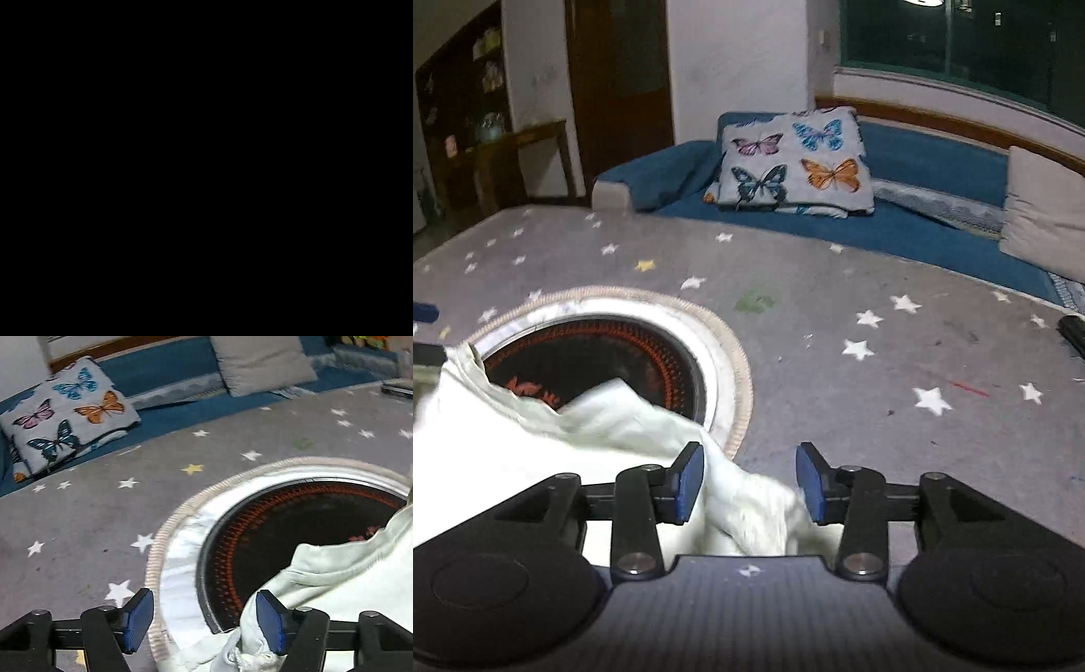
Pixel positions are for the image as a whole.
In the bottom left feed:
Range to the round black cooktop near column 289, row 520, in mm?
281 millimeters
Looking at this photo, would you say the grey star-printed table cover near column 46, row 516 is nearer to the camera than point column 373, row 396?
yes
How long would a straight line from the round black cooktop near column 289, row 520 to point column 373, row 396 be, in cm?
42.1 centimeters
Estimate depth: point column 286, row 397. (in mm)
1563 millimeters
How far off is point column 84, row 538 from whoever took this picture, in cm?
30.3 centimeters
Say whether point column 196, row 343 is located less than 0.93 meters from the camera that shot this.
no
